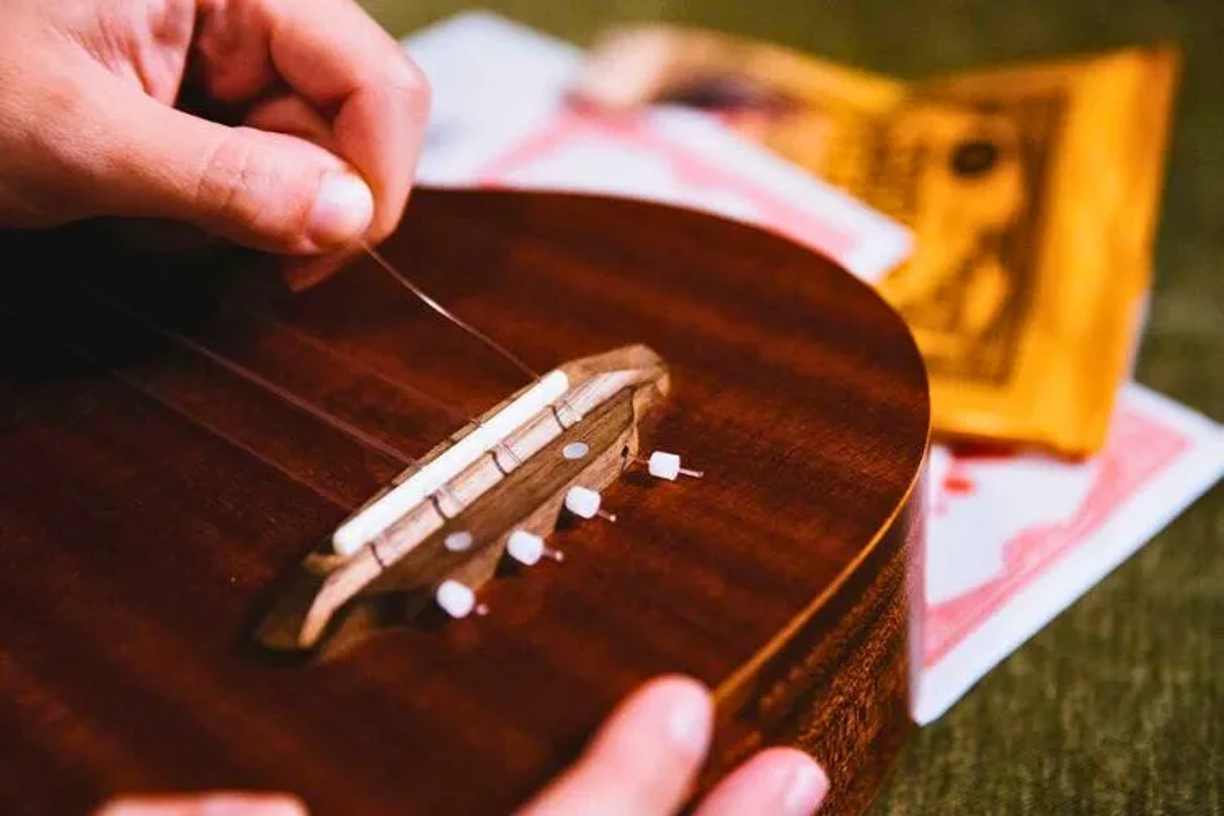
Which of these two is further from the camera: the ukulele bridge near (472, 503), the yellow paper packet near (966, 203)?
the yellow paper packet
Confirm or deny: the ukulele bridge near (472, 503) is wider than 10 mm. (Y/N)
Y
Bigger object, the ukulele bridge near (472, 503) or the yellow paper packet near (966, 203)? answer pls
the yellow paper packet
